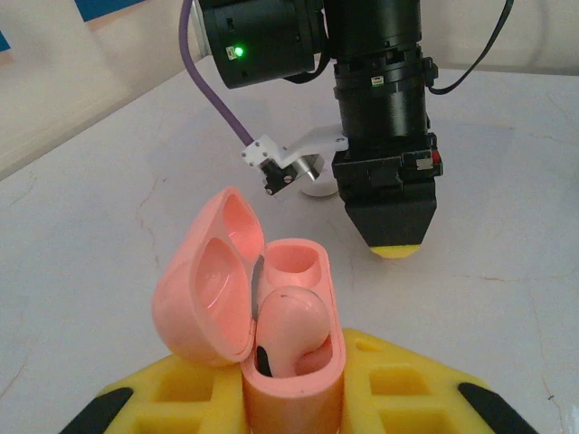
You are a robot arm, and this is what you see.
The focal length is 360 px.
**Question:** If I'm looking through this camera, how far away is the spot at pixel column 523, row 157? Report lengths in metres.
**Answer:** 0.388 metres

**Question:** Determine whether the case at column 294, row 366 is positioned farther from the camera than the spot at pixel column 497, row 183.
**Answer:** no

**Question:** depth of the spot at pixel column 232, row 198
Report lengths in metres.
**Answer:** 0.093 metres

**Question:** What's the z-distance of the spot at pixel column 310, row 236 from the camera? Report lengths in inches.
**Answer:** 13.1 inches

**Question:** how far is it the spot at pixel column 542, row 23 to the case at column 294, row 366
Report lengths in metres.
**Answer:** 0.693 metres

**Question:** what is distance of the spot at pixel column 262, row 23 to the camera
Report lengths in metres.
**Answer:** 0.198 metres

